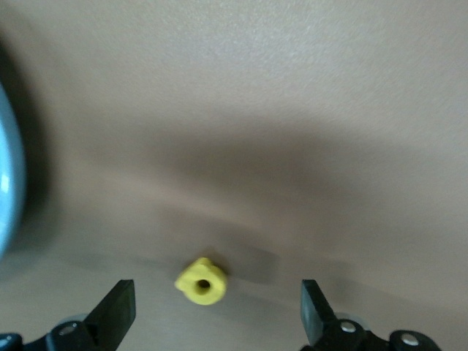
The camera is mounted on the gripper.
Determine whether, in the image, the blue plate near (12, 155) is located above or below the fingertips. above
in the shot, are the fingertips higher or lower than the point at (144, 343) higher
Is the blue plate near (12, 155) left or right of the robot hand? left
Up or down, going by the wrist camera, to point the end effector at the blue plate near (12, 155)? up
